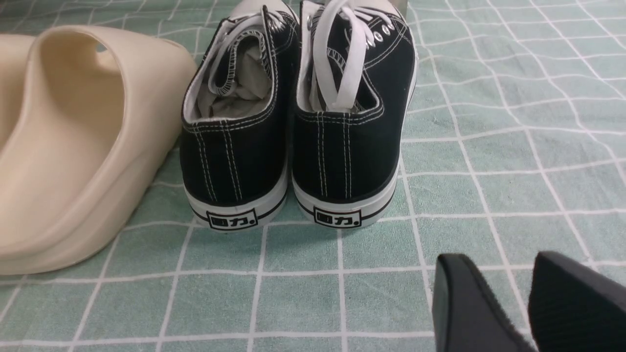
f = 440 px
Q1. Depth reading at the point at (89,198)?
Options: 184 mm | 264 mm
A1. 264 mm

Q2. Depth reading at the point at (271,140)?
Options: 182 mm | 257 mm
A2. 257 mm

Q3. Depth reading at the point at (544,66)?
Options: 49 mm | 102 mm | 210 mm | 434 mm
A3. 434 mm

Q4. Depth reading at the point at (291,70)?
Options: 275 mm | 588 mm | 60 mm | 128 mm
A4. 275 mm

